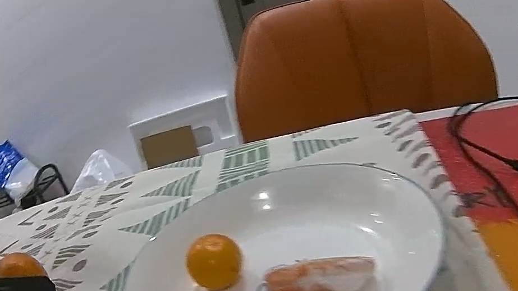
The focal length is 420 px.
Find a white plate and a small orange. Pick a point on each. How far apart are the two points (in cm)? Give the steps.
White plate: pixel (312, 211), depth ≈ 32.0 cm
Small orange: pixel (212, 257), depth ≈ 27.2 cm
Gap in the image plane ≈ 7.4 cm
Depth gap = 32.0 - 27.2 = 4.8 cm
Straight-line distance = sqrt(gap in the image plane^2 + depth gap^2) = sqrt(7.4^2 + 4.8^2) = 8.8 cm
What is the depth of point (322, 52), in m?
0.723
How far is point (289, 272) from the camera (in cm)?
25.1
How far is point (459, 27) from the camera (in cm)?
66.8
